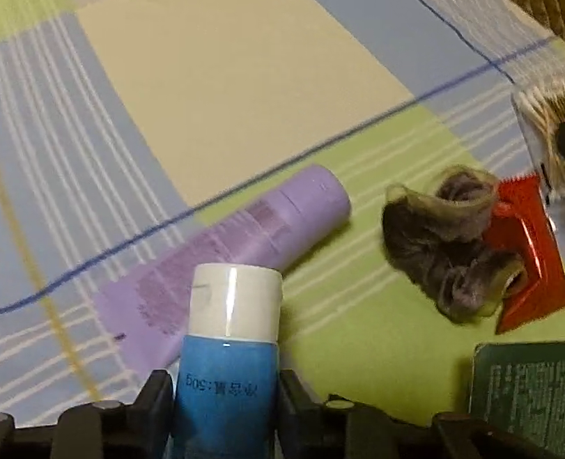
The nearer to the camera, of the swab pack at (x=545, y=115) and the red sachet at (x=533, y=258), is the red sachet.
Going straight from the swab pack at (x=545, y=115) to the plaid tablecloth at (x=132, y=76) covers 9.1 inches.
Taking the white cap at (x=235, y=304) as the reference, the purple tube at (x=230, y=244) is farther away by 2.5 inches.
Of the plaid tablecloth at (x=132, y=76) and the grey-purple scrunchie at (x=446, y=244), the camera is farther from the plaid tablecloth.
The photo places the spot at pixel (x=104, y=113) at a depth of 9.9 inches.
Out of the spot at pixel (x=64, y=444) and the spot at pixel (x=520, y=73), the one further from the camera is the spot at pixel (x=520, y=73).
The red sachet at (x=533, y=258) and the grey-purple scrunchie at (x=446, y=244) sit about 1.7 inches from each other.
From the lens, the spot at pixel (x=554, y=102) is about 10.4 inches away.
